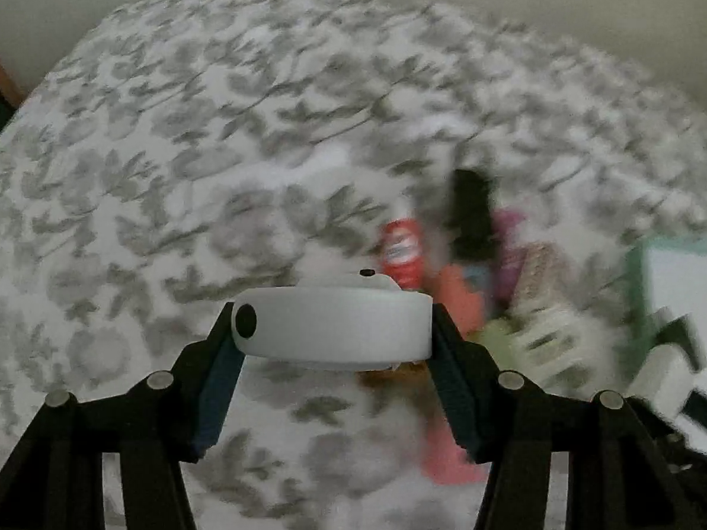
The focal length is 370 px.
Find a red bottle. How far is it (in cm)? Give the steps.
Location: (403, 258)
Opposite edges: (381, 243), (422, 243)
Apparent size = 422 - 381 = 41 px
Actual size ≈ 2.8 cm
Depth = focal length · actual size / apparent size = 370 · 2.8 / 41 = 25.3 cm
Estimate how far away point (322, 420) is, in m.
0.202
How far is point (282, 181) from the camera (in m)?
0.288
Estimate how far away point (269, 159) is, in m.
0.292
